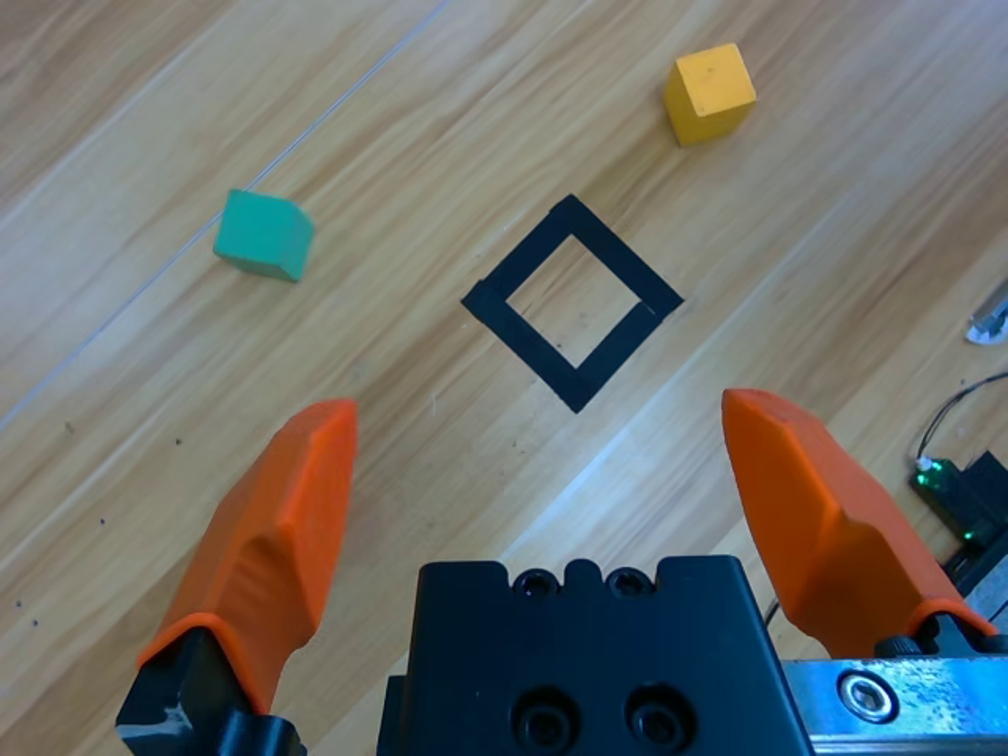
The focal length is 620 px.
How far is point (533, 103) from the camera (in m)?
0.411
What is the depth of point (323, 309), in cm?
39.7
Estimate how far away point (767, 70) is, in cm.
41.4
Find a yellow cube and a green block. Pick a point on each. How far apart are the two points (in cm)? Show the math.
Yellow cube: pixel (709, 90), depth ≈ 37.0 cm
Green block: pixel (263, 237), depth ≈ 36.0 cm
Gap in the image plane ≈ 27.9 cm
Depth gap = 37.0 - 36.0 = 1.0 cm
Distance = sqrt(gap in the image plane^2 + depth gap^2) = sqrt(27.9^2 + 1.0^2) = 27.9 cm
